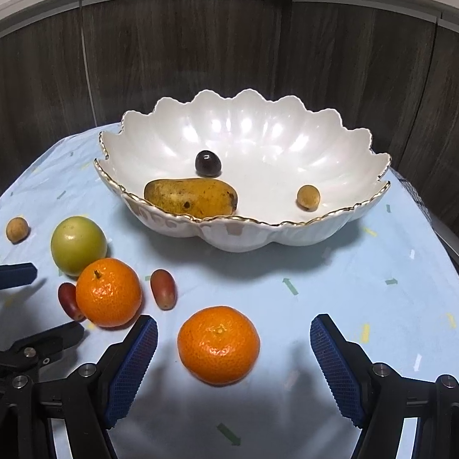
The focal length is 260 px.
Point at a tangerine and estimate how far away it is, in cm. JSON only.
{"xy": [219, 341], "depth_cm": 12.2}
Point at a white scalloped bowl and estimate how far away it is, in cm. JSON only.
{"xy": [272, 147], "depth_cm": 31.1}
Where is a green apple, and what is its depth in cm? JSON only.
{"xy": [78, 245], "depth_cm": 16.2}
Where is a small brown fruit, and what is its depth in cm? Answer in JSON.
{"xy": [18, 230], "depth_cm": 19.2}
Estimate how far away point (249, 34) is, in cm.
42.9
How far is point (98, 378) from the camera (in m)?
0.070
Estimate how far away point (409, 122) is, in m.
0.307
